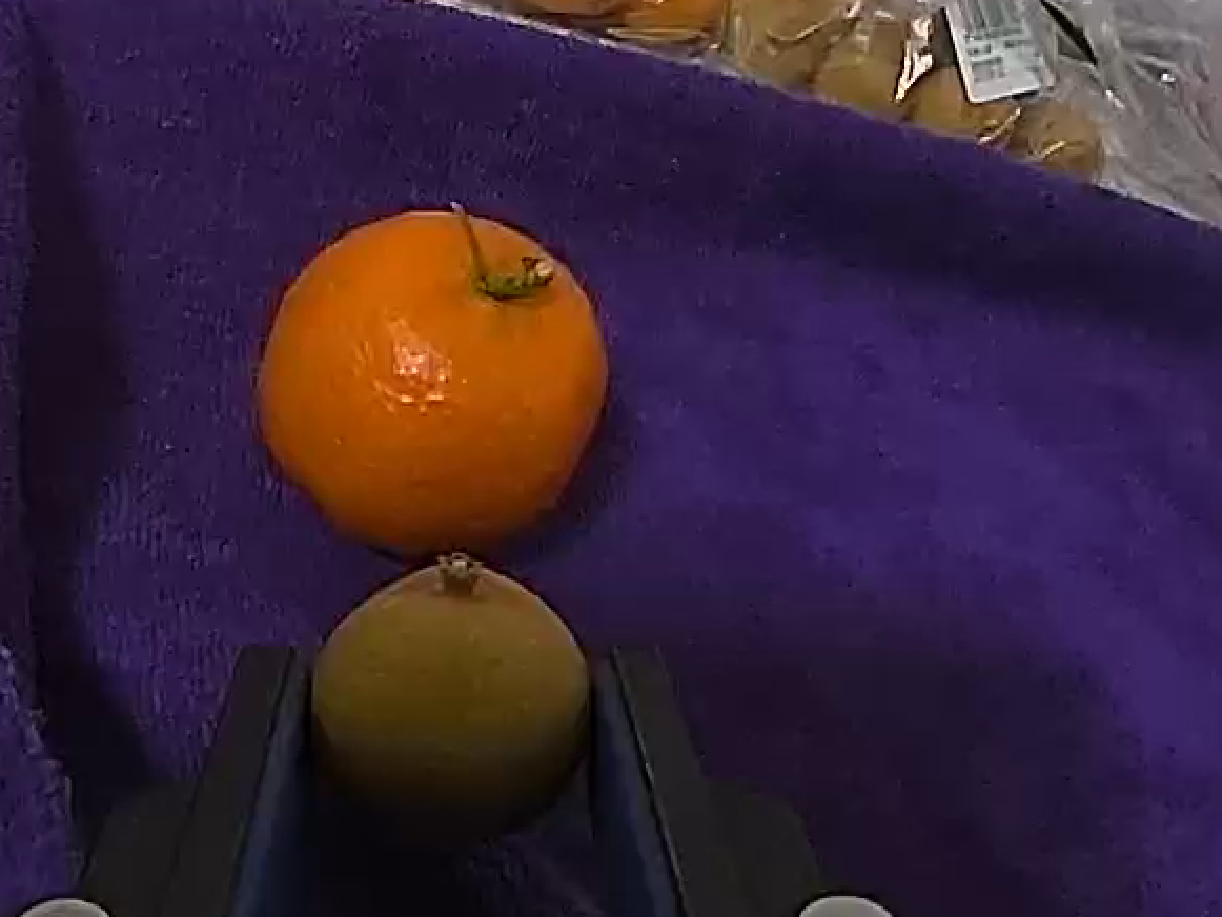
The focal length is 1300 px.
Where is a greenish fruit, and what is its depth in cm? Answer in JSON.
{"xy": [451, 722], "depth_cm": 10.5}
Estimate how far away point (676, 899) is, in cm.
8.0
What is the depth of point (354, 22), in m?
0.190
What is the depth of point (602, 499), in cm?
18.1
